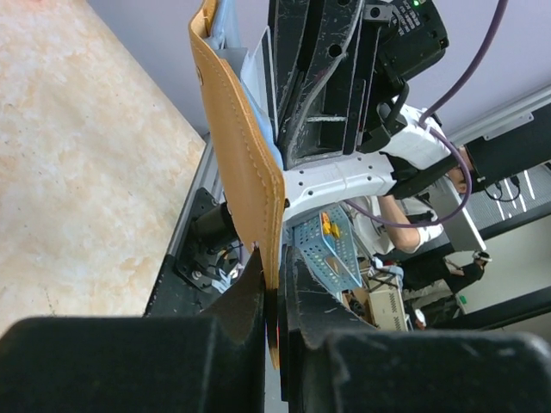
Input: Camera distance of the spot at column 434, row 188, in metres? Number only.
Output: 1.046
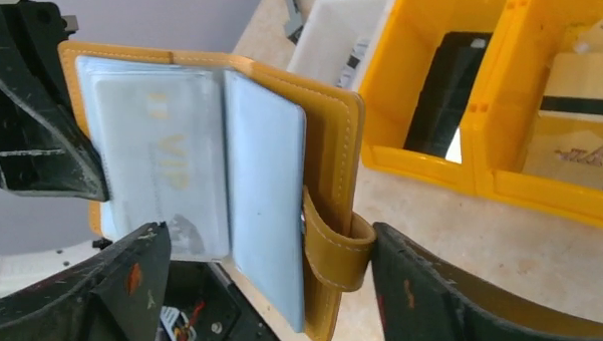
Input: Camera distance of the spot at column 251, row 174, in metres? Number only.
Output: 0.174
